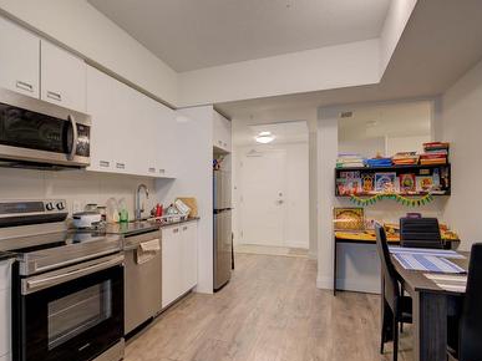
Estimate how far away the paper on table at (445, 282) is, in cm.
149.6
